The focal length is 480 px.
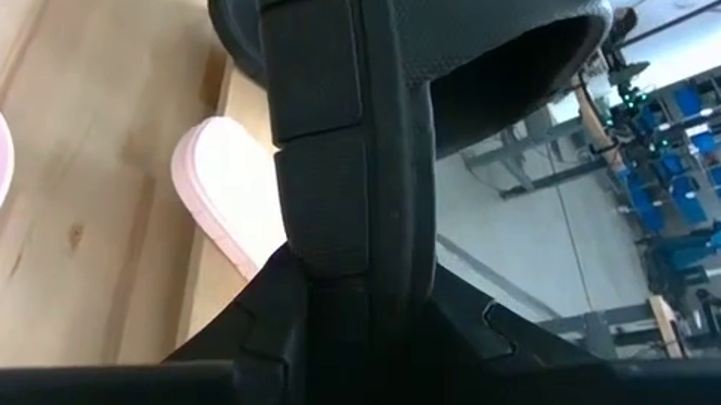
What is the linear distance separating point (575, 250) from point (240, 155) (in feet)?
15.973

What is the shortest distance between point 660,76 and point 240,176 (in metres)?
4.382

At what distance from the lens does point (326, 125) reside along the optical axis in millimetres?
83

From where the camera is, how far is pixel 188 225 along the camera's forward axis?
38.3 centimetres

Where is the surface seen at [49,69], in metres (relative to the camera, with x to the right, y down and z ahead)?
(-0.223, -0.096, 0.324)

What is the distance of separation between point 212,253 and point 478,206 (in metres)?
3.124

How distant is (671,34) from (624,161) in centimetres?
116.1

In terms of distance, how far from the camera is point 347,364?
0.085 metres

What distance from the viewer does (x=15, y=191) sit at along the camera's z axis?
0.283 meters

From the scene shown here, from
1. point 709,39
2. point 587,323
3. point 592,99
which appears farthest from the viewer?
point 709,39

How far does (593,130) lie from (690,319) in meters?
1.169

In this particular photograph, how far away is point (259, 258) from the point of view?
13.64 inches

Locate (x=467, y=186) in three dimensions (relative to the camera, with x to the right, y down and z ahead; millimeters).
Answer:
(692, -108, 3288)

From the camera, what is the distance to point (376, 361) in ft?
0.277

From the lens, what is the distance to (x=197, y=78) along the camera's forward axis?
0.442 m

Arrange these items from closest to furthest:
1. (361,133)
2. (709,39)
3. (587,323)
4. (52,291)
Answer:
(361,133) < (52,291) < (587,323) < (709,39)

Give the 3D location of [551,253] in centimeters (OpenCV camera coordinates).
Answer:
(155.8, 41.5, 418.2)

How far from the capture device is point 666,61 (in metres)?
3.875

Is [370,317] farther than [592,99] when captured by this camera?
No

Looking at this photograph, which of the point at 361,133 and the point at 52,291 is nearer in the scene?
the point at 361,133

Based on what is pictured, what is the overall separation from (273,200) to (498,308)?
0.308m

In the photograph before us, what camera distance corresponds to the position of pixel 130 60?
384 mm

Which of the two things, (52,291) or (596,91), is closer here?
(52,291)
